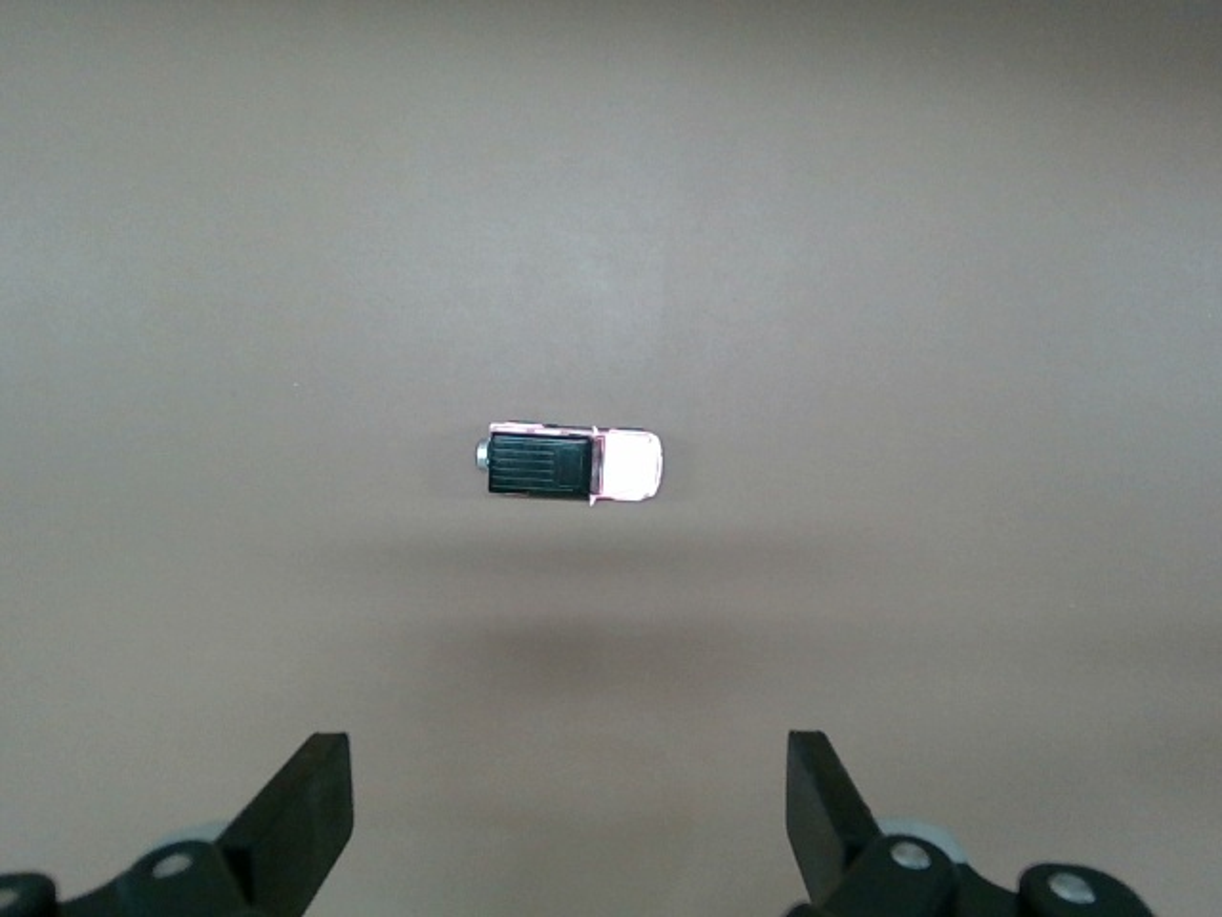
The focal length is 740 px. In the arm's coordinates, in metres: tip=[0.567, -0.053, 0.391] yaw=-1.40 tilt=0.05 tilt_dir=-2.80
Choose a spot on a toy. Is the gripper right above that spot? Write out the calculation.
Toy: pixel (569, 467)
Where the gripper would land: (598, 486)
Offset right in the picture: about -0.020 m
Offset up in the picture: about 0.016 m
Picture right, in the arm's axes = (cos(yaw), sin(yaw)) = (cos(-1.40), sin(-1.40)) = (0.170, -0.985)
Picture up, in the arm's axes = (-sin(yaw), cos(yaw)) = (0.985, 0.170)
Move = offset right * picture right + offset up * picture up = -0.020 * (0.170, -0.985) + 0.016 * (0.985, 0.170) = (0.012, 0.022) m
New position = tip + move = (0.567, -0.053) + (0.012, 0.022) = (0.579, -0.031) m
Distance to move = sqrt(0.012^2 + 0.022^2) = 0.025 m
Lined up (within 0.02 m)? 0.025 >= 0.02, so no
